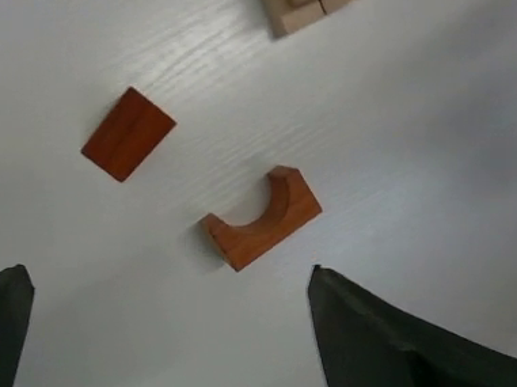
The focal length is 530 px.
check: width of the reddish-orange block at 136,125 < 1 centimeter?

No.

